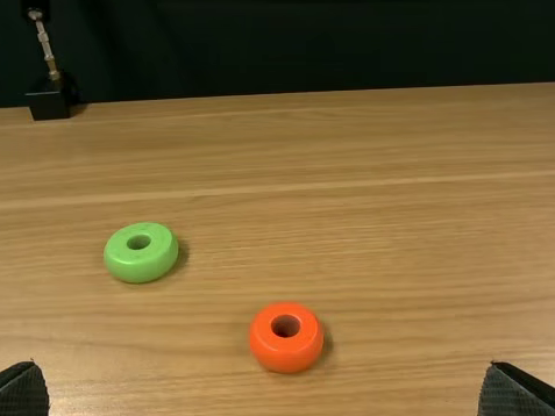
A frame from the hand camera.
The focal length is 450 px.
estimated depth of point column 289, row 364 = 9.7 inches
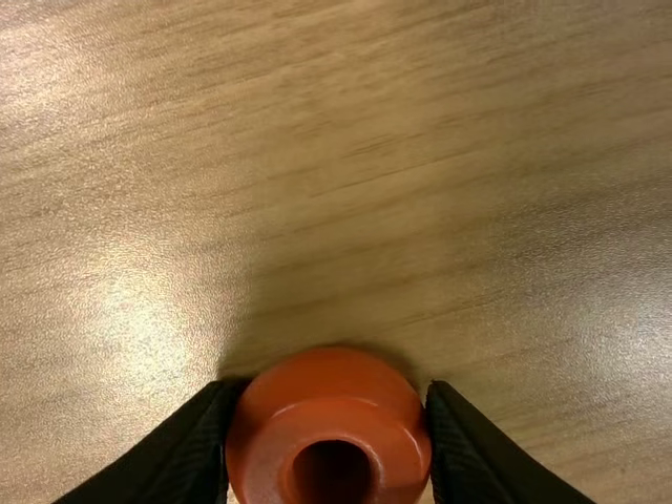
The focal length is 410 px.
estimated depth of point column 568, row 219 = 3.6 inches
